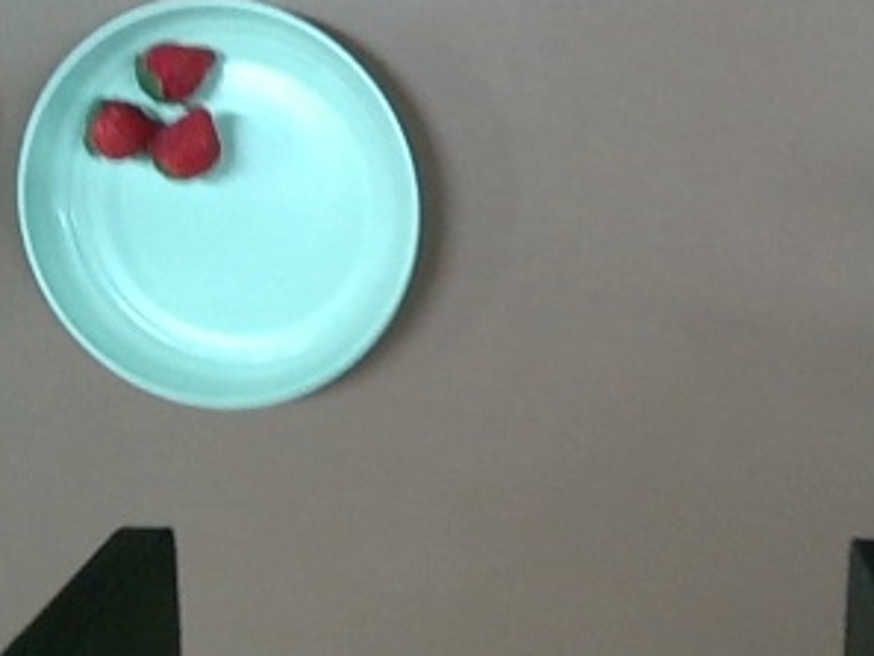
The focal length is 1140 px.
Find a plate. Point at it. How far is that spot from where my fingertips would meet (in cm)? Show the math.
Where the fingertips would meet: at (514, 602), depth ≈ 16.4 cm
Plate: at (233, 289), depth ≈ 56.9 cm
Ahead = object depth − fingertip depth = 56.9 − 16.4 = 40.5 cm
Right of the fingertips ≈ -16.6 cm
Down from the fingertips ≈ -0.3 cm
Distance = √(ahead² + right² + down²) = √(40.5² + (-16.6)² + (-0.3)²) = 43.8 cm
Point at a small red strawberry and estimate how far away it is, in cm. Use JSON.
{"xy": [122, 127], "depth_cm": 54.0}
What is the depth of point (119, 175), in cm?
56.7
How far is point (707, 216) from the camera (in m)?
0.554
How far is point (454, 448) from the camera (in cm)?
57.7
